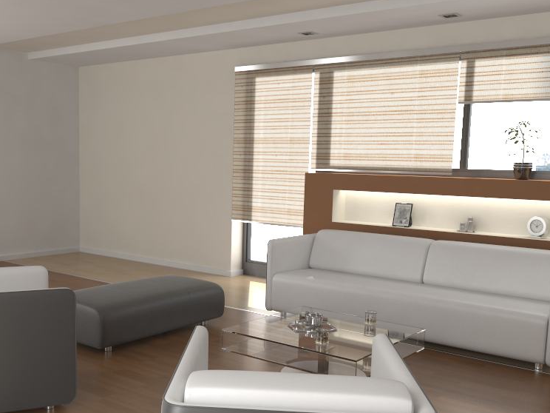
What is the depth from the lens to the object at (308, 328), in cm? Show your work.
Opposite edges: (287, 326), (336, 329)
Physical size across the view ≈ 30.6 cm
Size in the image = √((336 − 287)² + (329 − 326)²) = 49 px
Focal length ≈ 660 px
Distance = focal length × physical size ÷ size in the image = 660 × 30.6 ÷ 49 = 412.2 cm
